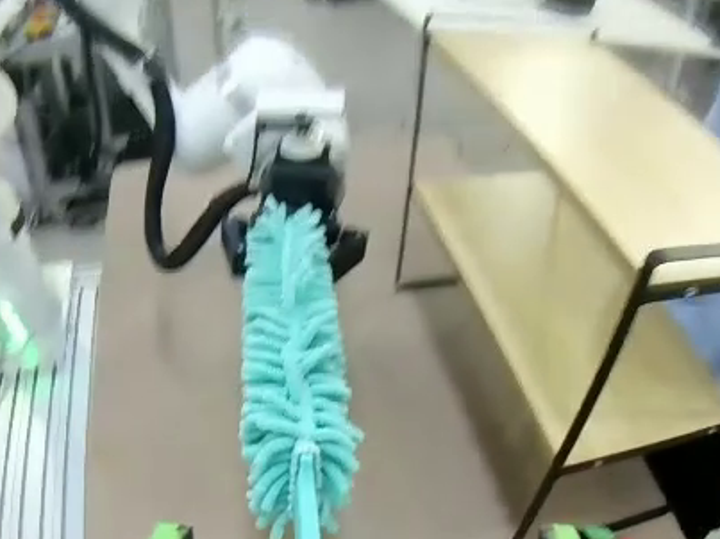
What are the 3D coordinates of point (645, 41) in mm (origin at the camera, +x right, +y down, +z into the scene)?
(909, -742, 1841)

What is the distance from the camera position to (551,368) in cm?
53.9

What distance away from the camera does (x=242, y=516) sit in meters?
0.586

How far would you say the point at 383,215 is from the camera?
0.979 m

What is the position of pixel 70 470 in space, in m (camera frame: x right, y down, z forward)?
(-0.383, 0.260, 0.765)

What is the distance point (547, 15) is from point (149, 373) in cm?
173.5

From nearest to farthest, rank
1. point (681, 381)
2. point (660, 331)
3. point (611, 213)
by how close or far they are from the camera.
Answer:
point (611, 213), point (681, 381), point (660, 331)

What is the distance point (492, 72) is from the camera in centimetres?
56.7

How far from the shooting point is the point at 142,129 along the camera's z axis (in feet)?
7.951

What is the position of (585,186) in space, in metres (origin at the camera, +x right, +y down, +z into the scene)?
(0.154, -0.059, 0.423)

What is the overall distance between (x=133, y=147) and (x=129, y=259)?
1.686m

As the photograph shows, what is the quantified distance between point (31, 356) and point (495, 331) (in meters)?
0.707

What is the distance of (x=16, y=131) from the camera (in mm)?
2185

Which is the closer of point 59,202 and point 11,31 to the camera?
point 11,31

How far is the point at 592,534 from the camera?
577mm

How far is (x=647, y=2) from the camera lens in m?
2.264

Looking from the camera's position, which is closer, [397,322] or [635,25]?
[397,322]

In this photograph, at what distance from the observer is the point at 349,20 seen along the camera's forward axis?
12.937ft

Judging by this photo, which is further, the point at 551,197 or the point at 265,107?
the point at 551,197

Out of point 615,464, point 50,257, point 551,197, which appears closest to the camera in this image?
point 615,464

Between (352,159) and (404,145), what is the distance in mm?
112

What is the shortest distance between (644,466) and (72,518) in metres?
0.692

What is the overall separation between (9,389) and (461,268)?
68.4 cm
